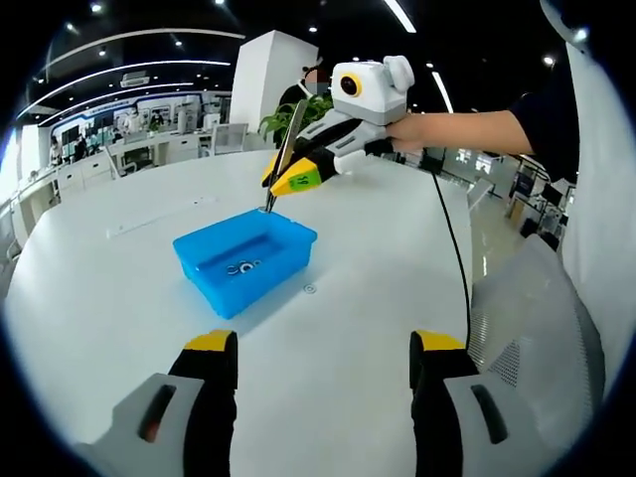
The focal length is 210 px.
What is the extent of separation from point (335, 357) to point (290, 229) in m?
0.19

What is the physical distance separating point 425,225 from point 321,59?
4041 mm

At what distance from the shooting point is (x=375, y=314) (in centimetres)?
24.5

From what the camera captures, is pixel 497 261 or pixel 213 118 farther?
pixel 213 118

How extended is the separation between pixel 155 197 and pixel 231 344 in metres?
0.57

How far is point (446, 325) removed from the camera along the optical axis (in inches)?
9.19

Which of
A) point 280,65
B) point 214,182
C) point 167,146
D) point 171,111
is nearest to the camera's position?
point 214,182

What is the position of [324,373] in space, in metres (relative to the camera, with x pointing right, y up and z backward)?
(0.002, -0.127, -0.171)

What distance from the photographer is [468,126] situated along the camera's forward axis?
0.19 meters

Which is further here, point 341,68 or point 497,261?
point 497,261

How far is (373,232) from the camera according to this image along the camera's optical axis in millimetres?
437

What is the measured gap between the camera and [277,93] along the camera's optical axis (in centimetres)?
264.0

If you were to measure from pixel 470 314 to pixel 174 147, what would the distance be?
2.86 m

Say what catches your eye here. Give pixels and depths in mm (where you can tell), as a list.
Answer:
- container [282,238]: 329 mm
- loose washer [310,289]: 268 mm
- tweezers [282,160]: 189 mm
- office chair [537,319]

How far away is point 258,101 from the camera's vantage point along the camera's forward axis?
8.430 ft

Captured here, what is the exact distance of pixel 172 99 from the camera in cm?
352.5

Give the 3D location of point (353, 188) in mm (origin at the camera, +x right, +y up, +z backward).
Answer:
(106, 175, -696)

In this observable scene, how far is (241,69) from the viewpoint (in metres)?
2.51
